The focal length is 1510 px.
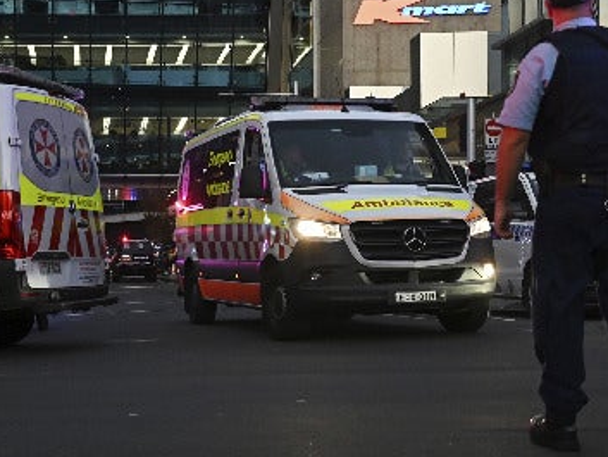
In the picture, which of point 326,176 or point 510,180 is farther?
point 326,176

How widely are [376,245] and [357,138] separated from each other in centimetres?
155

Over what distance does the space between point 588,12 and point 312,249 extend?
6824 mm

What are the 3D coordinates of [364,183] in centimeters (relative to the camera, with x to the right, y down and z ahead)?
(53, -40, 1334)

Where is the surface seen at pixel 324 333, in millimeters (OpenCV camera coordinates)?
(197, 989, 14244)

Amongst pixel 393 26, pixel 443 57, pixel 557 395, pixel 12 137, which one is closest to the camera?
pixel 557 395

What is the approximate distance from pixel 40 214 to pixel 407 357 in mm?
3372

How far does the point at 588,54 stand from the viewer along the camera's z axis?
5762mm

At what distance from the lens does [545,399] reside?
5702mm

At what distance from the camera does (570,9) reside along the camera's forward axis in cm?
595

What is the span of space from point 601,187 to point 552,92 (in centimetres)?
43

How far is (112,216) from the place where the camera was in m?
79.3

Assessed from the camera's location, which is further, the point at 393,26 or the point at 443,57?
the point at 393,26

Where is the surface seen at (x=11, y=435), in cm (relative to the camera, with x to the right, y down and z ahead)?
(-127, 90, 664)

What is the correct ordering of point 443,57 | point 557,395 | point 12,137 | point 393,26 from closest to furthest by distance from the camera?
1. point 557,395
2. point 12,137
3. point 443,57
4. point 393,26

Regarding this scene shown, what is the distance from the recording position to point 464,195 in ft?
44.0

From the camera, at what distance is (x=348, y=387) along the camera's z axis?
8543mm

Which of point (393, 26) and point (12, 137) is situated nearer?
point (12, 137)

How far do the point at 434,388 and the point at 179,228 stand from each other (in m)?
9.22

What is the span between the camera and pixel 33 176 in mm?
12268

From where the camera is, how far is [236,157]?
14.5 meters

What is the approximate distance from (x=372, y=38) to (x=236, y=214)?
211ft

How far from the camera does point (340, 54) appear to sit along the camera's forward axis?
3130 inches
